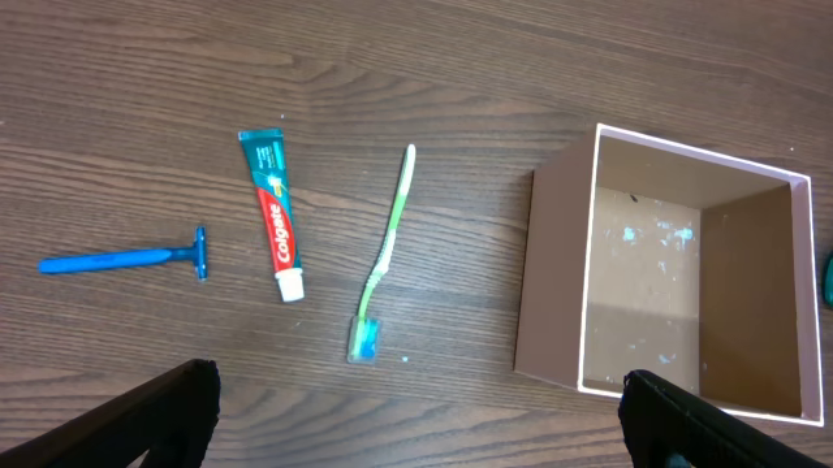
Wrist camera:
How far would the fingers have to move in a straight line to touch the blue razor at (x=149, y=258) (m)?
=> Distance is 0.292 m.
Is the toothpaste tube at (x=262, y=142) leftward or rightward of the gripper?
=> The toothpaste tube at (x=262, y=142)? left.
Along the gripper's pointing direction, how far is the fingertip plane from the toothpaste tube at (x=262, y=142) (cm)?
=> I'd say 27.6 cm.
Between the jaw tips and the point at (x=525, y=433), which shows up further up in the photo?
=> In the photo, the jaw tips appear further up.
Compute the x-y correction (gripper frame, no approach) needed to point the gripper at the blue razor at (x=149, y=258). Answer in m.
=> Move the gripper 0.198 m left and 0.079 m down.
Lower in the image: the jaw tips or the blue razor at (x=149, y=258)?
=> In the image, the jaw tips appear lower than the blue razor at (x=149, y=258).
